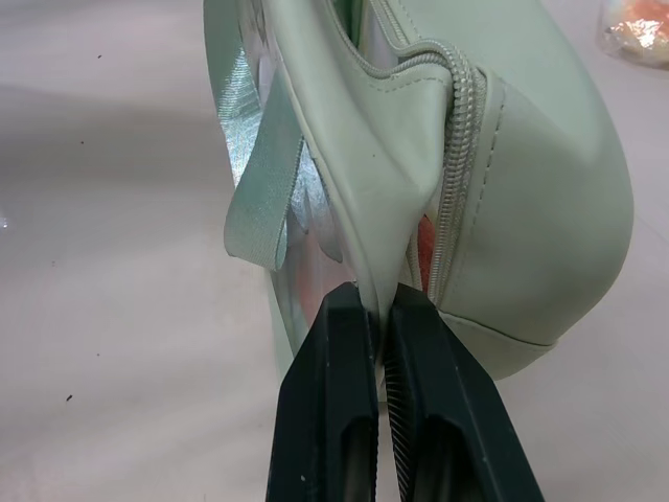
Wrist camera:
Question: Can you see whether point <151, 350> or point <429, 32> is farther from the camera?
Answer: point <151, 350>

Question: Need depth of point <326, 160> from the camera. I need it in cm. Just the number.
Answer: 7.7

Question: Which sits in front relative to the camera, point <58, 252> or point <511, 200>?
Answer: point <511, 200>

